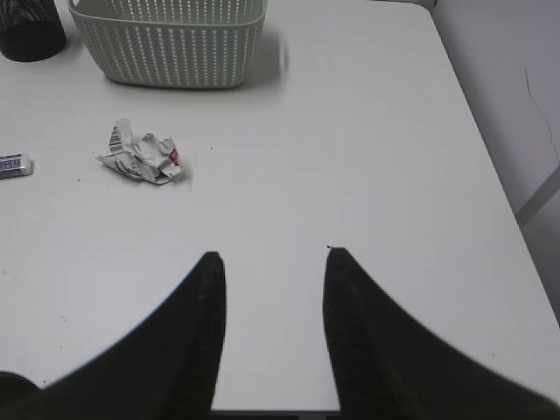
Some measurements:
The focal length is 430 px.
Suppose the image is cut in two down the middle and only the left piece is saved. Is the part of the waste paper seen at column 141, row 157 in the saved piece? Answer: yes
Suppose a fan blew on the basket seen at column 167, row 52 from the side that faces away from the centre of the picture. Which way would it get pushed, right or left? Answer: right
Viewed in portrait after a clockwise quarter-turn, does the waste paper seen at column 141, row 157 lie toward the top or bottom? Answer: top
